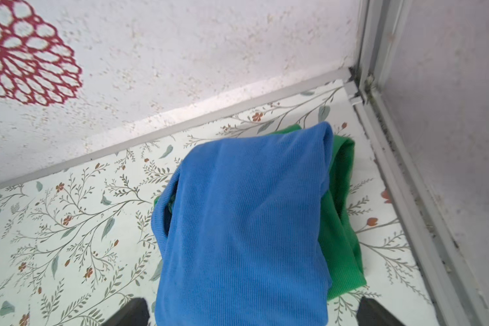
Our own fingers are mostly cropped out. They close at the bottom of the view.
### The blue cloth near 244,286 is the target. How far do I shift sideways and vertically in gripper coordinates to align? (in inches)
left by 0.3in, then down by 2.3in

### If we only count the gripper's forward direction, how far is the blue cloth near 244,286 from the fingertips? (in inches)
roughly 2.4in

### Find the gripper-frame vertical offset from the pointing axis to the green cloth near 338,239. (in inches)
down by 1.9in

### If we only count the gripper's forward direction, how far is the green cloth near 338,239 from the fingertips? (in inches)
roughly 4.0in

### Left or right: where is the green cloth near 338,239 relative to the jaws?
right

